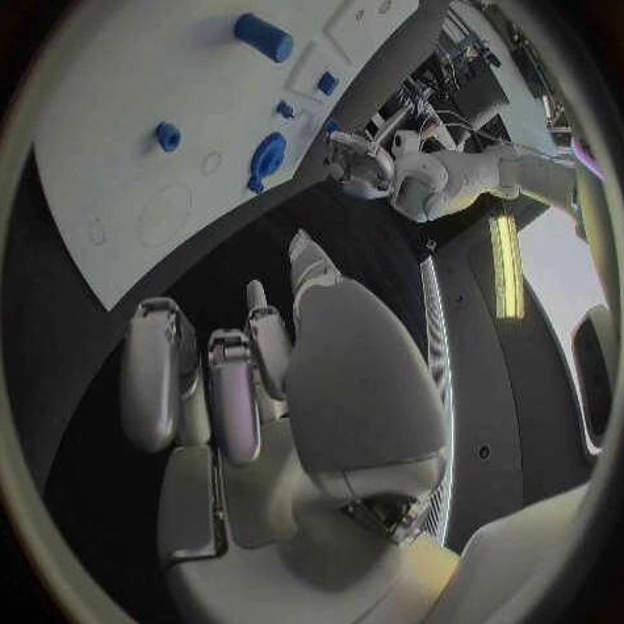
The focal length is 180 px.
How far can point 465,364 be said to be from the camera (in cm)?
119.1

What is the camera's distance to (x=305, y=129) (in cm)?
23.9

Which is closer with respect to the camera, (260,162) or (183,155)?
(183,155)

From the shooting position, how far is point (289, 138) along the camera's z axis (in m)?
0.226

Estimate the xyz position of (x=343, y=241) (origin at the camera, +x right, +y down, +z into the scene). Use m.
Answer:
(0.238, -0.428, 1.281)

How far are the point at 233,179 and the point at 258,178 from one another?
0.040m

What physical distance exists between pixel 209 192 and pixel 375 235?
1.729m

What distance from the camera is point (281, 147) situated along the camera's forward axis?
20.3 cm

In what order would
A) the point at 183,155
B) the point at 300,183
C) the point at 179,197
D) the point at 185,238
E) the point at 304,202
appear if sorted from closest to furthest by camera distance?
the point at 183,155
the point at 179,197
the point at 185,238
the point at 300,183
the point at 304,202

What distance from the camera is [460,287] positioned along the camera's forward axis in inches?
63.95

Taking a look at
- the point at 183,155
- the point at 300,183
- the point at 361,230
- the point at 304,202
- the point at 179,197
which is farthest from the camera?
the point at 361,230

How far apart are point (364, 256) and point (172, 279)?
137.0cm

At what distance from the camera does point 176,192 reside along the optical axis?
0.404 ft

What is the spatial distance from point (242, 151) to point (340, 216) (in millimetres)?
1346

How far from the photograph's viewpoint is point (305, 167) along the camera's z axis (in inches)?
16.04

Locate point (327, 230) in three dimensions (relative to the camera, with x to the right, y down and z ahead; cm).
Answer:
(11.4, -46.4, 120.6)

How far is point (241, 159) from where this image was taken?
0.176 meters

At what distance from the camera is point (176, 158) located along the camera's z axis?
3.78 inches

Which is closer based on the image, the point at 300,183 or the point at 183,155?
the point at 183,155

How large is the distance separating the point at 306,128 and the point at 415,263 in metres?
2.470

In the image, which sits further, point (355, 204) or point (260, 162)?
point (355, 204)

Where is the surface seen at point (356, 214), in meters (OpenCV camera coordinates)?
(0.426, -0.739, 1.555)

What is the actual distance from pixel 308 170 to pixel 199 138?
40.3cm
